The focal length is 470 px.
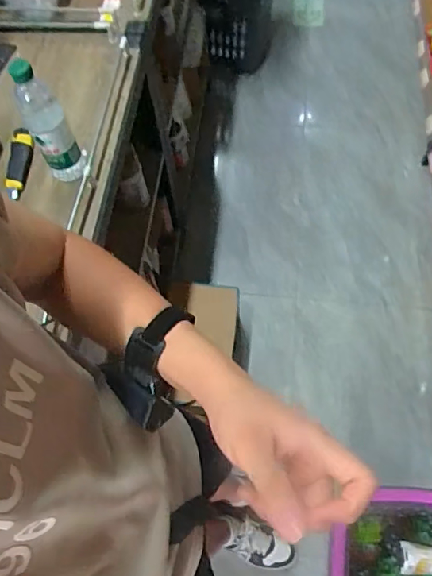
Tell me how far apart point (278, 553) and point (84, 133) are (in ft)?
3.876

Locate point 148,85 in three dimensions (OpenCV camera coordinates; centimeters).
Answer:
(-16.6, -49.6, 116.5)

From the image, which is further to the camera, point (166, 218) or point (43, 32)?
point (166, 218)

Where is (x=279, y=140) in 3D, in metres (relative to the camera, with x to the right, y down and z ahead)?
(0.266, -0.621, 1.993)

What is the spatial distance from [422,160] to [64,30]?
1434mm

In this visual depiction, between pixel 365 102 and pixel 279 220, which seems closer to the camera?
pixel 279 220

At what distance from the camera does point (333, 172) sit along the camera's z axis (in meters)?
1.932

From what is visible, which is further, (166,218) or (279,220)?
(279,220)

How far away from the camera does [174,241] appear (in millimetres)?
1663

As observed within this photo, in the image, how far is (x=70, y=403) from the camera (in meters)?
0.382

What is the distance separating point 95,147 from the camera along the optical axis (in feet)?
2.836

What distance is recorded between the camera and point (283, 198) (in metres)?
1.885

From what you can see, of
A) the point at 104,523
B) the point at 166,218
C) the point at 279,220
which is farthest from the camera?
the point at 279,220

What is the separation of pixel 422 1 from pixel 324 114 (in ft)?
2.428

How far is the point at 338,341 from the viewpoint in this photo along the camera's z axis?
65.77 inches

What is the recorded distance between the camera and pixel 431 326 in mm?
1581

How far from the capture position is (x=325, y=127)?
203.3cm

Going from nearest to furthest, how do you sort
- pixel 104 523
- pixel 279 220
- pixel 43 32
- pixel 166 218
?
pixel 104 523 → pixel 43 32 → pixel 166 218 → pixel 279 220

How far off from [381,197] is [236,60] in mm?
872

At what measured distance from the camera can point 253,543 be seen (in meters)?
1.323

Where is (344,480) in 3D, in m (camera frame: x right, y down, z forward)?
(0.084, 0.125, 0.307)

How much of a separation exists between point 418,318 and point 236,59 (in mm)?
1326

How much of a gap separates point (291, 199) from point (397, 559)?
1269mm
